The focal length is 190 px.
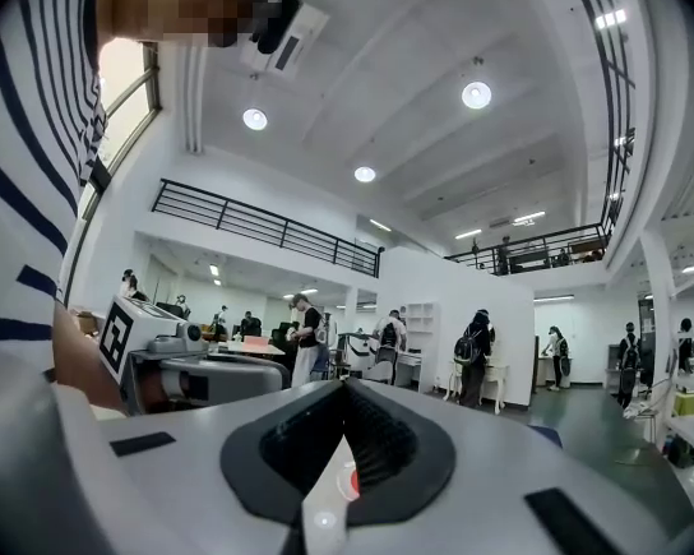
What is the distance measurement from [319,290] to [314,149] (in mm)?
4134

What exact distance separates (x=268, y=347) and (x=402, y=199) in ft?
20.784

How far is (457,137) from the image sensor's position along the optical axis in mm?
3870

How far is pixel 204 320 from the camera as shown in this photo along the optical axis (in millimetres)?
6149

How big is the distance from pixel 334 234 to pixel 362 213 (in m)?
1.254

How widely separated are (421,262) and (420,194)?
293.3 centimetres

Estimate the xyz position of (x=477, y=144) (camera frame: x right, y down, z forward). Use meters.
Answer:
(3.385, -3.459, 3.883)

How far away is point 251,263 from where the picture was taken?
3956 mm

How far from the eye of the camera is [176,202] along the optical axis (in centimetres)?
314.8

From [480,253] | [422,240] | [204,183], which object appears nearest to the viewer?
[204,183]

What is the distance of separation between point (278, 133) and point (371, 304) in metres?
6.037

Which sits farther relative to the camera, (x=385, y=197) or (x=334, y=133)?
(x=385, y=197)

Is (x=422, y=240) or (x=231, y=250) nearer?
(x=231, y=250)

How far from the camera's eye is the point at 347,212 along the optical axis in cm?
554.0

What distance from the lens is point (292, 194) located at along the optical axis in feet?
15.398

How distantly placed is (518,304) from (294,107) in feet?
20.084

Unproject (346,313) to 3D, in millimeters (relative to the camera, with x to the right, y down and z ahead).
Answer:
(-17, 975, 5185)

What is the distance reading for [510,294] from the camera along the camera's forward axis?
279.7 cm

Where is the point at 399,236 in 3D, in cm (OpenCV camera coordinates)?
(195.0, -150.9, 690.0)

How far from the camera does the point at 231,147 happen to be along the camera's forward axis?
3884mm

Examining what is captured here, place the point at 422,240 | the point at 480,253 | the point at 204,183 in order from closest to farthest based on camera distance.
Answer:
the point at 204,183 → the point at 480,253 → the point at 422,240

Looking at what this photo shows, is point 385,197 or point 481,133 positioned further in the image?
point 385,197

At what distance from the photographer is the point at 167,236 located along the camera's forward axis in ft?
9.609
